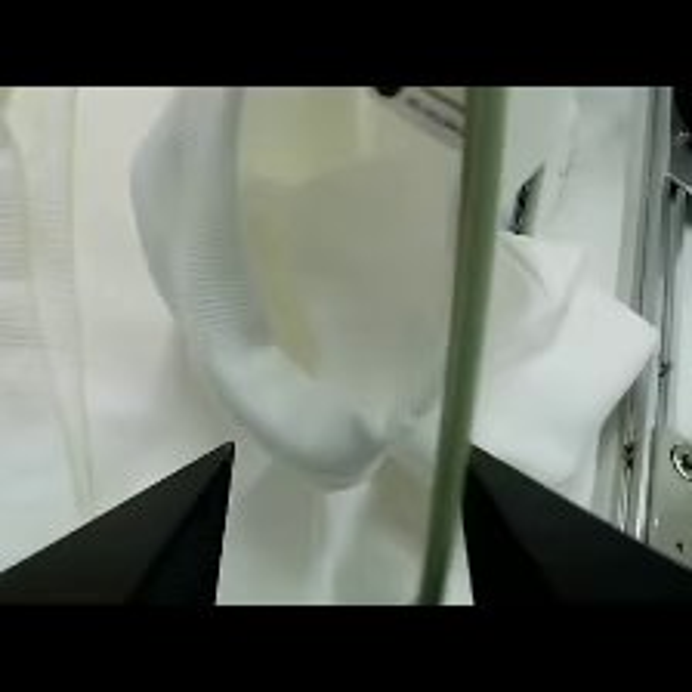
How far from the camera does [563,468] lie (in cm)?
32.1

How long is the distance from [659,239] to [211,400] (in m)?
0.30

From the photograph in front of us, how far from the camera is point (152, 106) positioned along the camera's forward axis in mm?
335

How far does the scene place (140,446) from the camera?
0.890 feet

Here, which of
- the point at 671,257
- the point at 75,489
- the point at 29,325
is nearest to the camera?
the point at 75,489

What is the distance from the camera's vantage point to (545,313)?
0.34 m

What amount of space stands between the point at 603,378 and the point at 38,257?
0.25m

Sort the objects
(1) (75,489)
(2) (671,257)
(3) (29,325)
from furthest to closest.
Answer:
(2) (671,257) > (3) (29,325) > (1) (75,489)

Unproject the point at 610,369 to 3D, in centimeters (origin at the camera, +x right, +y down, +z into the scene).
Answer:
(13.4, 0.5, 34.6)

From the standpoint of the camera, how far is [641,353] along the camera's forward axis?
0.36m

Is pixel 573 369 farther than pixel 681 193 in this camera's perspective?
No

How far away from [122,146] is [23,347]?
10.3cm

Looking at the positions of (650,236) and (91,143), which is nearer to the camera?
(91,143)

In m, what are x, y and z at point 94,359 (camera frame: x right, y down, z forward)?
(-0.085, 0.001, 0.277)

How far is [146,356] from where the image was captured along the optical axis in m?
0.29

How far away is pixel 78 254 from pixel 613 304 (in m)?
0.25

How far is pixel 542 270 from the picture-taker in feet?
1.14

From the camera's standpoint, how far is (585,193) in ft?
1.46

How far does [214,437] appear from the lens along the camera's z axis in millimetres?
284

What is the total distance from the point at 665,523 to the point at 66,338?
0.27m

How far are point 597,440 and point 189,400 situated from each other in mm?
205

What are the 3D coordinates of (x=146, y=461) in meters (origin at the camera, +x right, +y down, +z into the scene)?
(-0.064, 0.038, 0.270)
